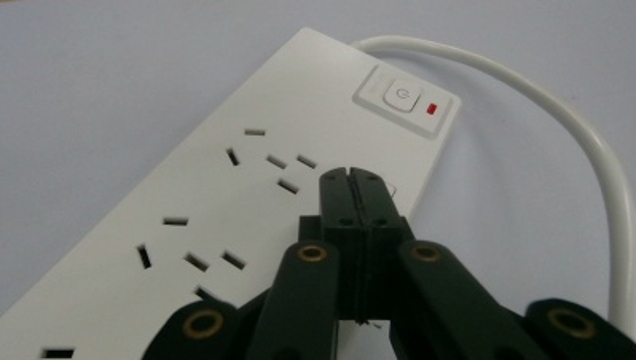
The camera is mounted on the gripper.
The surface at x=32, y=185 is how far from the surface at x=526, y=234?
209 millimeters
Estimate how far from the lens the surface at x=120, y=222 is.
108 millimeters
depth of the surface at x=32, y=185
137 millimeters
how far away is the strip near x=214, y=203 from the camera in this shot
115 millimeters
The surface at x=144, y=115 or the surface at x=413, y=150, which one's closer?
the surface at x=413, y=150
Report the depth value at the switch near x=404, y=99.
148 millimeters
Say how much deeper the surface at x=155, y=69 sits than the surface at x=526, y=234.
25 millimeters
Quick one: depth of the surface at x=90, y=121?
156 millimeters
